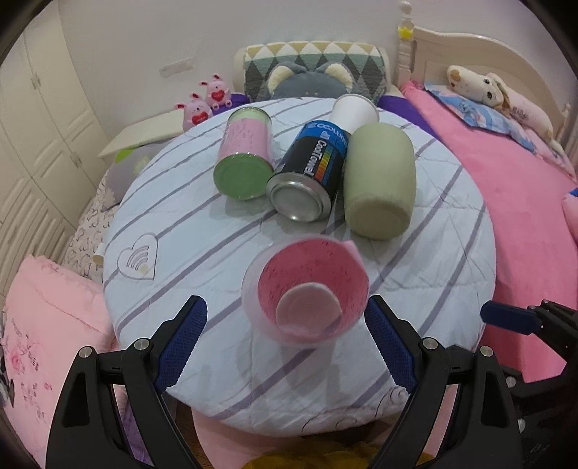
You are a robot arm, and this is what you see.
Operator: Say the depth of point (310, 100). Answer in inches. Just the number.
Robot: 16.5
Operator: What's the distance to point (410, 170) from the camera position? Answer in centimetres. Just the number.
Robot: 17.4
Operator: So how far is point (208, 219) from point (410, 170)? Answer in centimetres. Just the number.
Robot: 21.5
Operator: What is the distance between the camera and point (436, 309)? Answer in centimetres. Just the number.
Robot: 15.2
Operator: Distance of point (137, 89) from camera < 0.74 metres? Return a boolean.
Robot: false
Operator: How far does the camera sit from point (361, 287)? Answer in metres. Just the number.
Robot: 0.118
